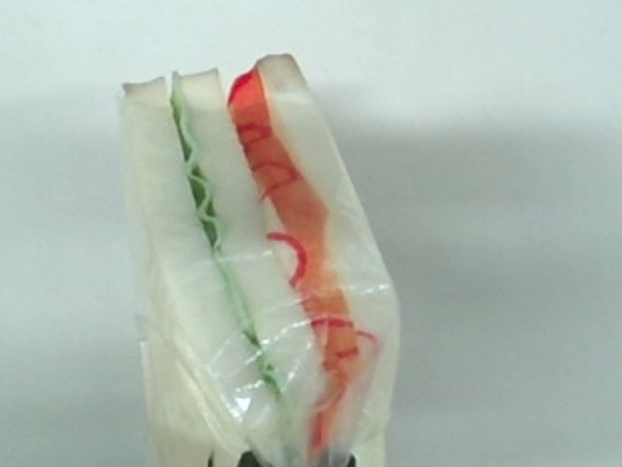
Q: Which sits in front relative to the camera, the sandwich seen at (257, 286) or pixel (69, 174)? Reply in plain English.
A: Going with the sandwich seen at (257, 286).
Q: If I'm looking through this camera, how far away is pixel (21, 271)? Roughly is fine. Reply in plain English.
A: Pixel (21, 271) sits about 292 mm away.
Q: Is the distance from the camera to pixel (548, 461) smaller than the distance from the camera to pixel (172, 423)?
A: no
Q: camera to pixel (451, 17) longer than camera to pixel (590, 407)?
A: no
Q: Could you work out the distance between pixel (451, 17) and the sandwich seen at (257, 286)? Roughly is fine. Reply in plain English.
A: roughly 155 mm
